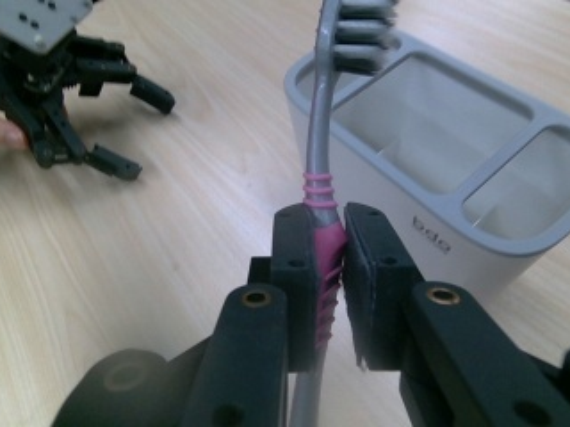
farther from camera: pixel (385,180) or pixel (152,404)? Tell me briefly. I think pixel (385,180).
dist pixel (202,205) to pixel (526,342), in inches? Round it. Tell me briefly. Roughly 10 inches in a straight line.
Between pixel (4,205) and pixel (152,404), what's the distance, in inches? Round it. Tell me briefly. approx 15 inches
Pixel (202,205) is how far from the camera, in inches? Round it. Tell me briefly. 12 inches from the camera.
If you measured from the camera, would pixel (105,95) or pixel (98,184) be closer? Tell me briefly. I'd say pixel (98,184).
Please report the distance between the lens and pixel (526,342). (Unit: inches) Round it. Tell me briefly. Somewhere near 9 inches.
Would pixel (4,205) be more than 30 inches from the camera in this shot? (Y/N) N
